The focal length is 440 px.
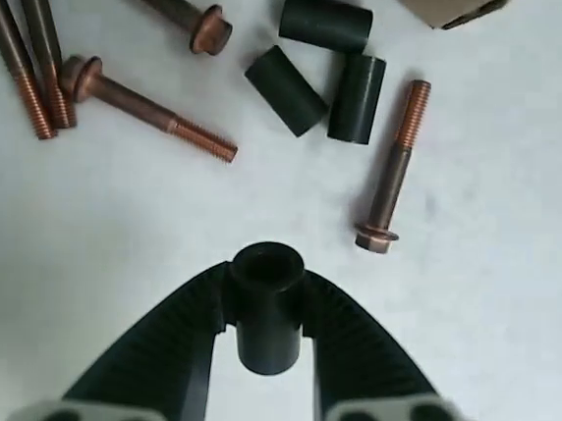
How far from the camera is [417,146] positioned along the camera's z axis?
195 mm

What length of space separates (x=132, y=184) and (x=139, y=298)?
55 mm

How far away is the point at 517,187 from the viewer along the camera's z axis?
20.0 centimetres

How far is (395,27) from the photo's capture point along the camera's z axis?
0.18 m

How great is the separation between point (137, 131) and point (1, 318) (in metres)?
0.11

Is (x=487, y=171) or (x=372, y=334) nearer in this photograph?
(x=372, y=334)

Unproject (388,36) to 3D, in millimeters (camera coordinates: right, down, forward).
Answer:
(44, -71, 184)

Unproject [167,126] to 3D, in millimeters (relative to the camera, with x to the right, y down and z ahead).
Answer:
(-46, -34, 182)

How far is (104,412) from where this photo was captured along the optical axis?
0.247 ft

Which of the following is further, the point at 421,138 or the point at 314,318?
the point at 421,138

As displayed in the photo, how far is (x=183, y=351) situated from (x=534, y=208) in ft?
0.58

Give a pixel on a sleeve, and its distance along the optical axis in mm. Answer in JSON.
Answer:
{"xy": [265, 326], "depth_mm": 121}

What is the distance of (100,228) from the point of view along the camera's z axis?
20.2 cm

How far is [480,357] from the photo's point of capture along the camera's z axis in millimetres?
218

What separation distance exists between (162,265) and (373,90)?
0.12 m

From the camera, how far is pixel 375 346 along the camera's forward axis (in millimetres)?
99

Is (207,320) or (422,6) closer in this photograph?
(207,320)

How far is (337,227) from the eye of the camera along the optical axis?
0.20 metres
